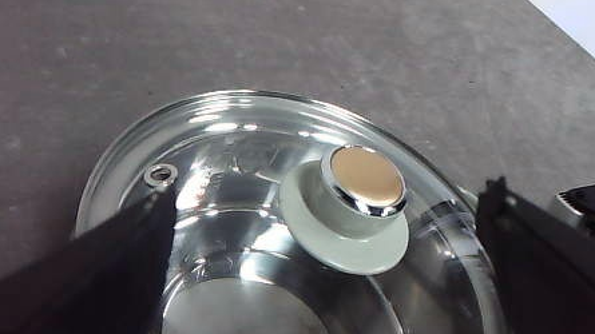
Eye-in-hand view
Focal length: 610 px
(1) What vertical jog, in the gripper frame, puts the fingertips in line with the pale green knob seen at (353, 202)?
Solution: down 81 mm
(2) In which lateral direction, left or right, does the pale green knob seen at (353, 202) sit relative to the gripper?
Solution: right
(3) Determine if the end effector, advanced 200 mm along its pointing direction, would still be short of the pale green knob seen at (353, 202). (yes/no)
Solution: no
